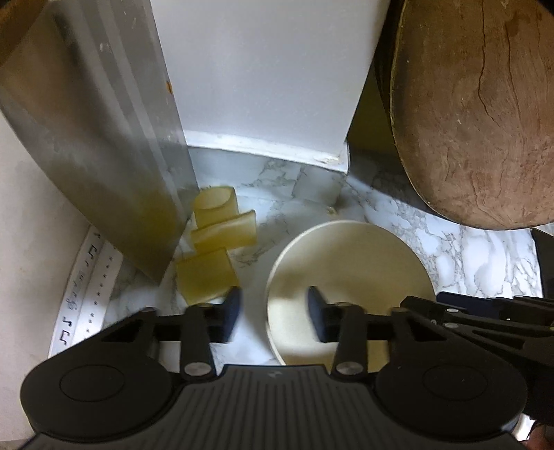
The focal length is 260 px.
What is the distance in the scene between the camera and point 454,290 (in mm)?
208

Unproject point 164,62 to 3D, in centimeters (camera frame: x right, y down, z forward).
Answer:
(-6.6, -10.1, 12.1)

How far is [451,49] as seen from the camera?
0.283 feet

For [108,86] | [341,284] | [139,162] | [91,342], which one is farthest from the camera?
[341,284]

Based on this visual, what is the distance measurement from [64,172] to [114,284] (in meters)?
0.080

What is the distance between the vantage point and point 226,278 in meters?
0.184

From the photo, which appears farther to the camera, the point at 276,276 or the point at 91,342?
the point at 276,276

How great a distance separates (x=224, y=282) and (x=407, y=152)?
16.5 centimetres

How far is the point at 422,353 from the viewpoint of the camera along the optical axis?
0.059 metres

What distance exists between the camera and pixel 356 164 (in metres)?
0.267

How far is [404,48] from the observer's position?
0.096 meters

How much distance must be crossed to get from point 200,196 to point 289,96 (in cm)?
9.6

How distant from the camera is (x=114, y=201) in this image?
0.398ft

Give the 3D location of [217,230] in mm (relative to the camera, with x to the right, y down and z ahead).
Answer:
(-42, 0, 186)

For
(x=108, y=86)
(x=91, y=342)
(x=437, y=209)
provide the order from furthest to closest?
(x=437, y=209) → (x=108, y=86) → (x=91, y=342)

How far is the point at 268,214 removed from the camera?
0.228 meters

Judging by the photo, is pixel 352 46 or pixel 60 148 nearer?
pixel 60 148

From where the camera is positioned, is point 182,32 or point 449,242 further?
point 449,242

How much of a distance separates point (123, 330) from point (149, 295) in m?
0.117

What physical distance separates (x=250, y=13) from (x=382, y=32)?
0.237 feet

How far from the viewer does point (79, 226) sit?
11.7cm

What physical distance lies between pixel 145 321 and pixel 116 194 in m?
0.077

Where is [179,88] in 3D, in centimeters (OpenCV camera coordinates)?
(-6.6, -9.7, 15.0)
